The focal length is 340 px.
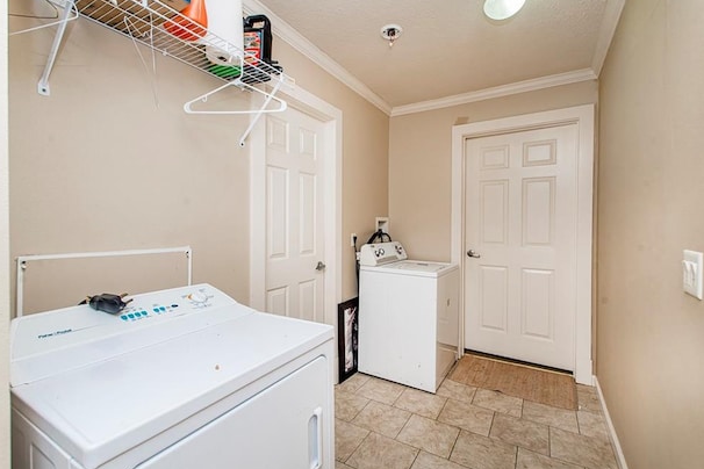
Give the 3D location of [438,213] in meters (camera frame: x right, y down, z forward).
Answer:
(0.79, -0.19, 3.13)

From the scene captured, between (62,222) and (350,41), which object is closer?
(62,222)

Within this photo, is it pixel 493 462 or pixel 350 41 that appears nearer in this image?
pixel 493 462

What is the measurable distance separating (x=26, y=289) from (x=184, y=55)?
3.53ft

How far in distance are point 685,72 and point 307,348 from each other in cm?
138

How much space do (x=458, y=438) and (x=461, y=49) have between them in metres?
2.38

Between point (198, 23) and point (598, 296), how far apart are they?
2871 mm

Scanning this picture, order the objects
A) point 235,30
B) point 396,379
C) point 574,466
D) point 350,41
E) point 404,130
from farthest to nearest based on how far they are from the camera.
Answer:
point 404,130 → point 396,379 → point 350,41 → point 574,466 → point 235,30

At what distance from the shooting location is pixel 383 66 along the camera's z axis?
2500mm

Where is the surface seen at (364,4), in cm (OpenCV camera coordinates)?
(6, -121, 181)

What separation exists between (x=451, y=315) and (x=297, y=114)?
1878mm

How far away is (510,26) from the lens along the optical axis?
201cm

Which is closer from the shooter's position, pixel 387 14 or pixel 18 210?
pixel 18 210

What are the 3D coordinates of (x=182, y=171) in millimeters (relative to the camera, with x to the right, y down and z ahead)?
(-751, -280, 1507)

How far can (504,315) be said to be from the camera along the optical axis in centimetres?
299

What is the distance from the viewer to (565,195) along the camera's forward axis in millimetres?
2718

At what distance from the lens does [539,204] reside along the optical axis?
2.83 metres

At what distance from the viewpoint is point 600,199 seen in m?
2.43

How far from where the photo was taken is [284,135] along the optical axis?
7.06 feet

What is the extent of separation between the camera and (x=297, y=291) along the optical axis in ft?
7.39

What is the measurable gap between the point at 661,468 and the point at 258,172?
2.04 metres

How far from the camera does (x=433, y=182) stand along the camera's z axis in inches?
124

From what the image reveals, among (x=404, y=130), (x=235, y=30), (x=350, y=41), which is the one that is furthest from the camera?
(x=404, y=130)
